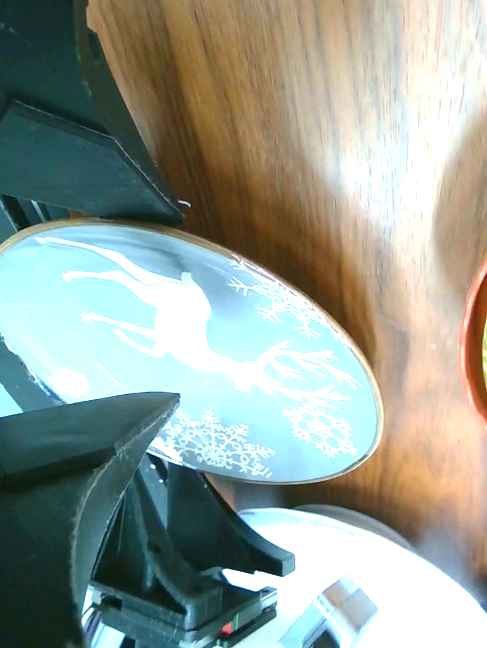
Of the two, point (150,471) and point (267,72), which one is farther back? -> point (150,471)
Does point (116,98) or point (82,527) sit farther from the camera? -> point (116,98)
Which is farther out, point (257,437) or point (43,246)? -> point (257,437)
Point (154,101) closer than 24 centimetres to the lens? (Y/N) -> Y
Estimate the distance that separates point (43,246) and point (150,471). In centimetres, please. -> about 25.1 centimetres
